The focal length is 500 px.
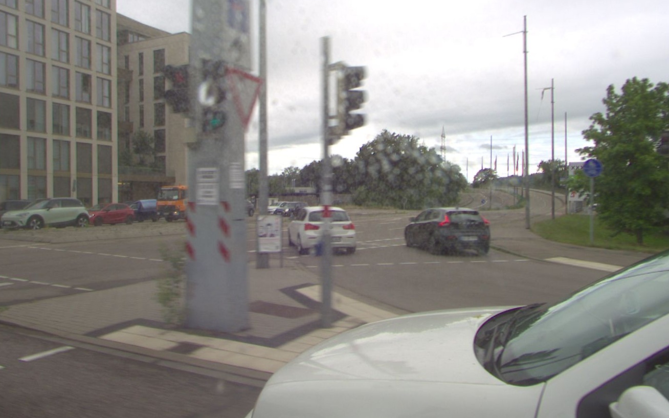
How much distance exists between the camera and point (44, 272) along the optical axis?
10572mm

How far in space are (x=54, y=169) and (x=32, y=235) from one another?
33.6 m

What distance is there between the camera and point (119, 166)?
58.6m

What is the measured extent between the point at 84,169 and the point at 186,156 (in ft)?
54.1

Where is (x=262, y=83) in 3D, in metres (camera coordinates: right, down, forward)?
(-0.95, -1.56, 6.42)

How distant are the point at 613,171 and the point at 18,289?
93.0 feet

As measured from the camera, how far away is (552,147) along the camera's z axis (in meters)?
43.3

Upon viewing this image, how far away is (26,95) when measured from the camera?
44.5 meters

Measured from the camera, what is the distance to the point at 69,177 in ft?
161

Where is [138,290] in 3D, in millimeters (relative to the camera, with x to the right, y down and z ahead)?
(-3474, 1380, 8621)

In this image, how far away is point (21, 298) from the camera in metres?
7.98

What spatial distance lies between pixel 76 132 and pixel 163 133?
18.1 metres

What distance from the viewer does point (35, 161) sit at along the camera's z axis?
46036 mm

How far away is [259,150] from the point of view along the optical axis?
39.5 feet

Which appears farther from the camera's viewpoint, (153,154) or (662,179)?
(153,154)

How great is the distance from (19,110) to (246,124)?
4775 cm

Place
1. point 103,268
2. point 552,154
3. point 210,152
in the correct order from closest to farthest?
1. point 210,152
2. point 103,268
3. point 552,154

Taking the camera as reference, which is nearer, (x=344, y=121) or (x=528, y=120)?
(x=344, y=121)

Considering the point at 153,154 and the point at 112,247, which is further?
the point at 153,154

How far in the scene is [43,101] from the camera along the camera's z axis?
4660cm

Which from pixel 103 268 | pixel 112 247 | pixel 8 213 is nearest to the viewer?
pixel 103 268

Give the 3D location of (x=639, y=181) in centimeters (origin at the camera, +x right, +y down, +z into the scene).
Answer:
(1494, -130, 2605)

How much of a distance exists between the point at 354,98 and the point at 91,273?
310 inches
